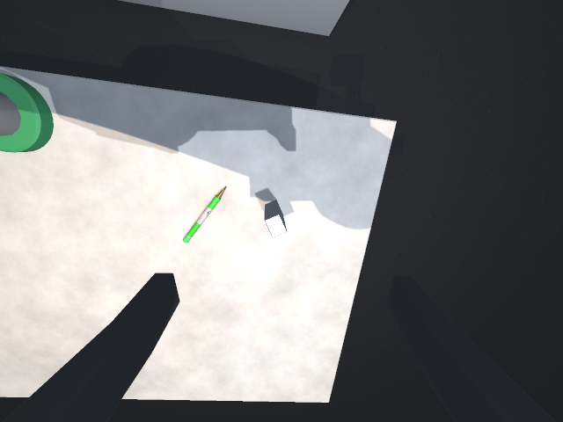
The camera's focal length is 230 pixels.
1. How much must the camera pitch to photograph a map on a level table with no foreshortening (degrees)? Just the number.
17
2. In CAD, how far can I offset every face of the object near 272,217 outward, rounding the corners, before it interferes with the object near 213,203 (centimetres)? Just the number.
6
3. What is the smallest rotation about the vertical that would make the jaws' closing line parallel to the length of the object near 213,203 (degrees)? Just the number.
51
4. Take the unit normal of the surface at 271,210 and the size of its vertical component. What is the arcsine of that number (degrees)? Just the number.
0
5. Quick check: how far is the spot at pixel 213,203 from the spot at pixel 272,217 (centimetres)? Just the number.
10
